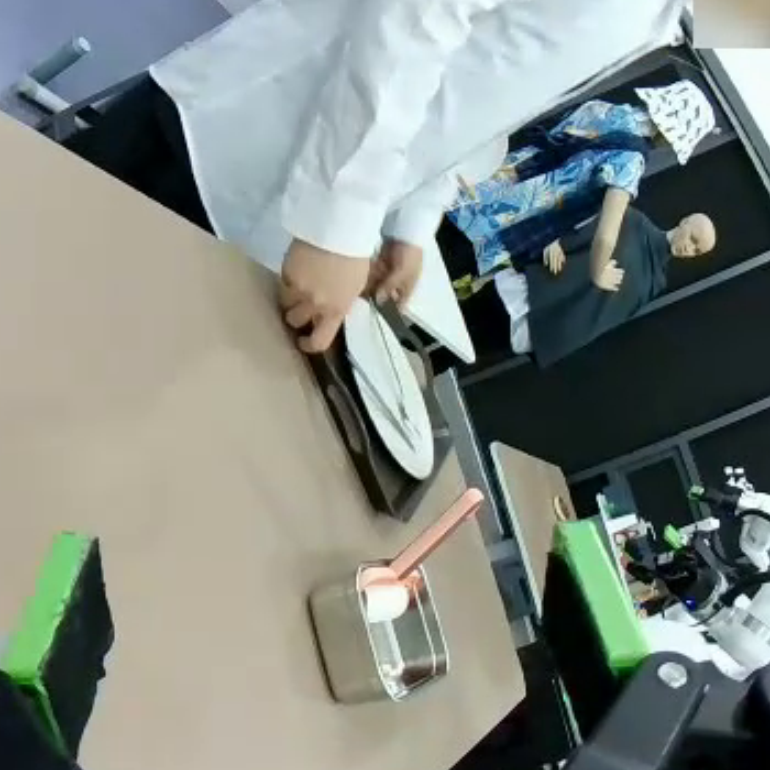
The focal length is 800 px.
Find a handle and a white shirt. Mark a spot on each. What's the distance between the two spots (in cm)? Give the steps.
Handle: at (471, 500), depth ≈ 70.3 cm
White shirt: at (339, 106), depth ≈ 75.5 cm
Difference across the image ≈ 38.8 cm
Depth difference = 75.5 - 70.3 = 5.2 cm
Total distance = sqrt(difference across the image^2 + depth difference^2) = sqrt(38.8^2 + 5.2^2) = 39.1 cm
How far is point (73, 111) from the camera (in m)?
2.15
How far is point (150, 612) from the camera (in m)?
0.49
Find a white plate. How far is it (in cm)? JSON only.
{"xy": [401, 445], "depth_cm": 98.8}
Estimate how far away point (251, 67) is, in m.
0.88
